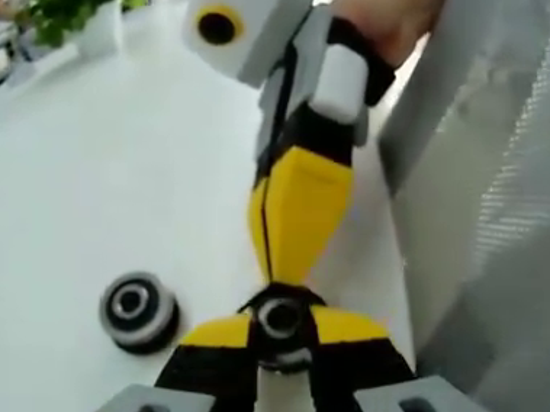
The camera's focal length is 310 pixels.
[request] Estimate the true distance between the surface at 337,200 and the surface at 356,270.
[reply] 0.065 m
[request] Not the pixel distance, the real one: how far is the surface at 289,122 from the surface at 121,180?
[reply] 0.181 m
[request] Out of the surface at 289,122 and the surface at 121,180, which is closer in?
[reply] the surface at 289,122
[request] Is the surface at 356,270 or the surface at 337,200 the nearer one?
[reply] the surface at 337,200
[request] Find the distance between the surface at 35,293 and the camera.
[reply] 0.161 m
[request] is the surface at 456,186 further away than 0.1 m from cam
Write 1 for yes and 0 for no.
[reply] 1
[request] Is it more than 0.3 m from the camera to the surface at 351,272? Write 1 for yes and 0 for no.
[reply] 0
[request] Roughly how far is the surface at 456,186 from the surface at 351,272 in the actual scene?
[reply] 0.088 m
